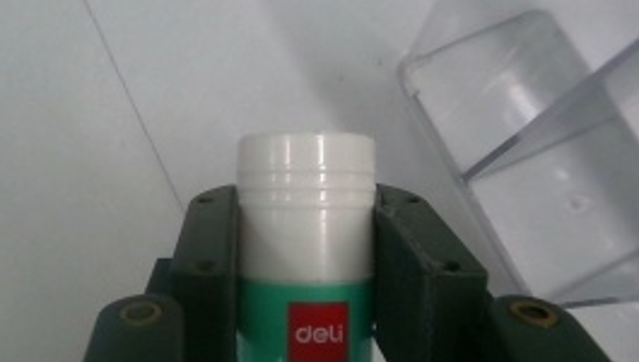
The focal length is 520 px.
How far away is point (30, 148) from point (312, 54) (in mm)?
91

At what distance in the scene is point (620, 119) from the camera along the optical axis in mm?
172

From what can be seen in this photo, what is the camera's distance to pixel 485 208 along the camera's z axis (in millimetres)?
158

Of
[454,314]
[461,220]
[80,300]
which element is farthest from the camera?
[461,220]

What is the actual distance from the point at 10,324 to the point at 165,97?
78mm

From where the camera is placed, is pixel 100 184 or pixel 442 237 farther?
pixel 100 184

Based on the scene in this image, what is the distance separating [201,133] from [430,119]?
2.73 inches

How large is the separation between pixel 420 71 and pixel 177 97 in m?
0.076

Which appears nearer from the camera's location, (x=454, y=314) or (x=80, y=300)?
(x=454, y=314)

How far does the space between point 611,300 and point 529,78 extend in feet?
0.229

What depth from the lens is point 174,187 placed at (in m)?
0.148

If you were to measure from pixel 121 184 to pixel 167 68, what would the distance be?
1.55 inches

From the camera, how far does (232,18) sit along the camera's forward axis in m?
0.168

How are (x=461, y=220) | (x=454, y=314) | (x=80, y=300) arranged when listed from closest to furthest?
(x=454, y=314) → (x=80, y=300) → (x=461, y=220)

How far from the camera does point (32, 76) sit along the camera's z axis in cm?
15.3

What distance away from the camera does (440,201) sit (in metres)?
0.157

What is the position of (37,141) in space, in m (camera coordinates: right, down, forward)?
(-0.084, -0.012, 0.147)

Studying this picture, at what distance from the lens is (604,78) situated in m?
0.175

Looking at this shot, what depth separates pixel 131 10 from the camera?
16.4 centimetres

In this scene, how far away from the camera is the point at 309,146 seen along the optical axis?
8.1 cm

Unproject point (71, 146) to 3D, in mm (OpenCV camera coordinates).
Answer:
(-74, -11, 148)

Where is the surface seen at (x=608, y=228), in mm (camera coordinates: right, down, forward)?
(83, 14, 161)

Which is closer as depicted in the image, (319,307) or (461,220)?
(319,307)
